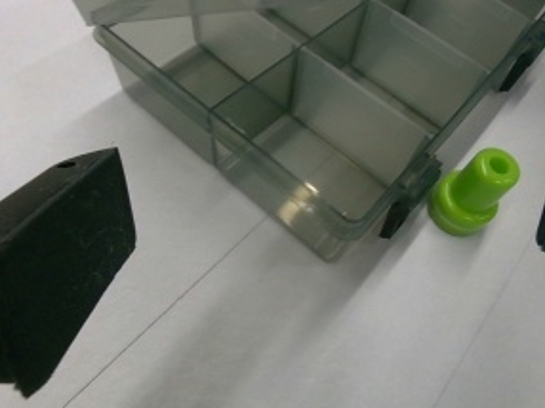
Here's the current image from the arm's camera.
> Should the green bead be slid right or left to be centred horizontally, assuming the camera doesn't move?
left
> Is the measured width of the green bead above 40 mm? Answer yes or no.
No
